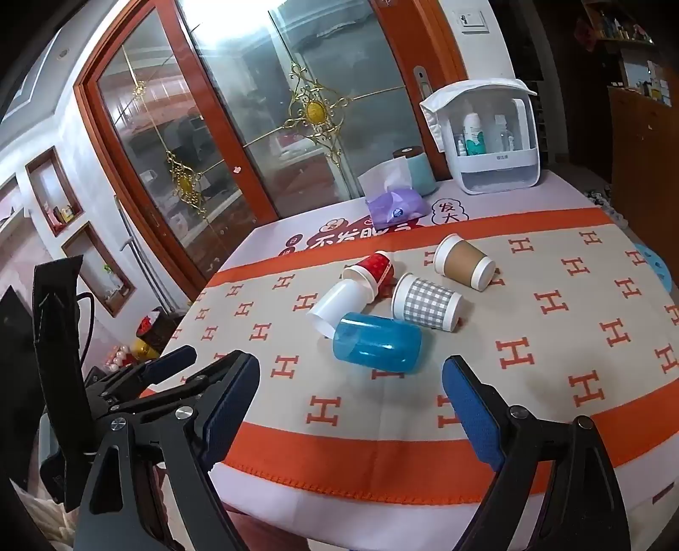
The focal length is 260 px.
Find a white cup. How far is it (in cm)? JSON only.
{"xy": [347, 297], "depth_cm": 41.9}
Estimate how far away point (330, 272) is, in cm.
57.7
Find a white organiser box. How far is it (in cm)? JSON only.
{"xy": [496, 171], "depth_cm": 57.0}
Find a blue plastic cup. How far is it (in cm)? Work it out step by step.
Position in the image: (371, 341)
Edges: (335, 334), (420, 351)
Span in pixels = √((420 - 335)² + (351 - 334)²) = 87 px
Actual span ≈ 11.4 cm
Depth = focal length · actual span / span in pixels = 260 · 11.4 / 87 = 34.1 cm
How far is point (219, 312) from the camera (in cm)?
63.0
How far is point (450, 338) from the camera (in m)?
0.349
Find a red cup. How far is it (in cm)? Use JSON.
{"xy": [373, 272], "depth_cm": 43.4}
